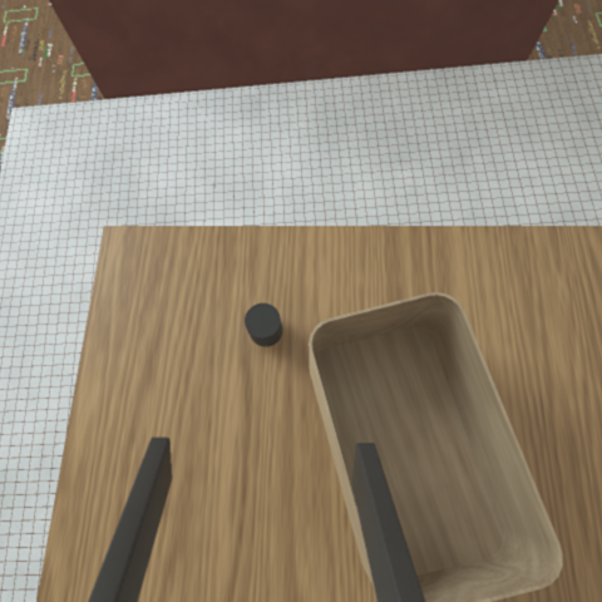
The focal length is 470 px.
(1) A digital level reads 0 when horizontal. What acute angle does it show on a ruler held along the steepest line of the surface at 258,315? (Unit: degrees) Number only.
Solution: 0
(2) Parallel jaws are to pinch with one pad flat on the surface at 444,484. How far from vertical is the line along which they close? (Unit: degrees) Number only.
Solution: 0
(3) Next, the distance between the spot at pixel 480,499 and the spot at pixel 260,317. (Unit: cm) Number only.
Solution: 18.2
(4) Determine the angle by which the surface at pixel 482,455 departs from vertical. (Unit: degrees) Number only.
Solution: 1
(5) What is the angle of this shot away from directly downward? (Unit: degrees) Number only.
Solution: 19
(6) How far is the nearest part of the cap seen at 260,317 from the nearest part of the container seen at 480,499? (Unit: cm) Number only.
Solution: 2.7
